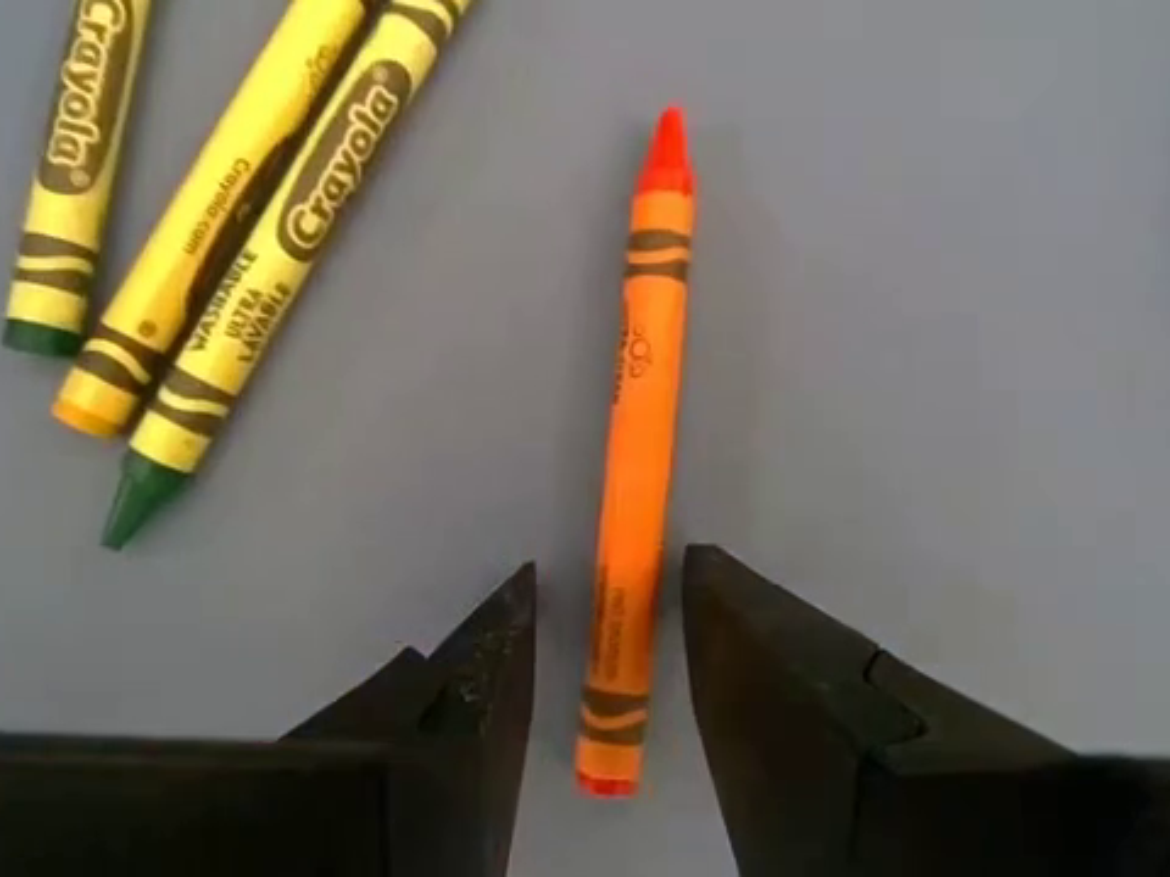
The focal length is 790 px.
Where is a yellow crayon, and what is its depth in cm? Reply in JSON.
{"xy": [254, 137], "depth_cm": 10.2}
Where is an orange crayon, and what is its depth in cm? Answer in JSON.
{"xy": [649, 356], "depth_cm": 10.2}
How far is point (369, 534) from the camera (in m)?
0.108
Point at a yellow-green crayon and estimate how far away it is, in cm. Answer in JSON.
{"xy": [254, 295], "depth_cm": 10.1}
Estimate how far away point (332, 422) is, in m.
0.108
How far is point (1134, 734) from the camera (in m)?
0.114
